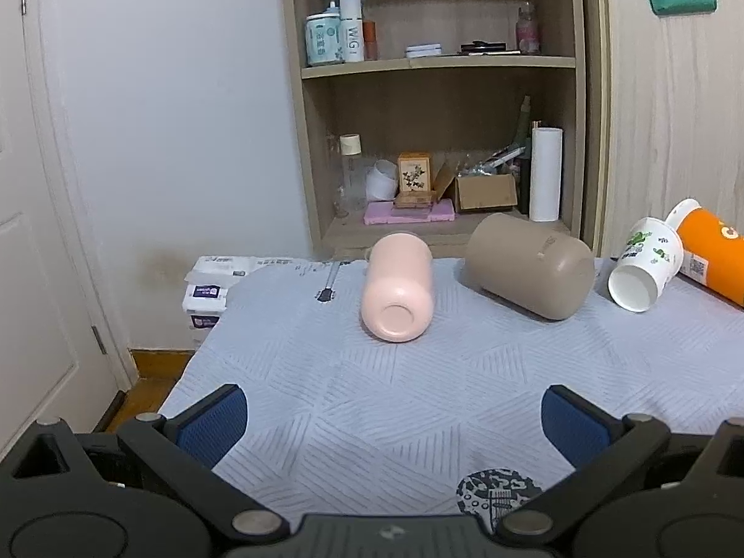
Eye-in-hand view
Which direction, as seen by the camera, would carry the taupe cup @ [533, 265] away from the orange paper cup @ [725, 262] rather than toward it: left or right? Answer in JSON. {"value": "left"}
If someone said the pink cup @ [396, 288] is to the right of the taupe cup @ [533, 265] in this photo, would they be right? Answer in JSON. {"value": "no"}
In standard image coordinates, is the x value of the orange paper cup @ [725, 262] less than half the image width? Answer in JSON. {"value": "no"}
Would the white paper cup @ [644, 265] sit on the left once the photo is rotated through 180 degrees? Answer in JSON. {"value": "yes"}
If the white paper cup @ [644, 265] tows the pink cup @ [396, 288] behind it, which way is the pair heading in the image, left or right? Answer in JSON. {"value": "right"}
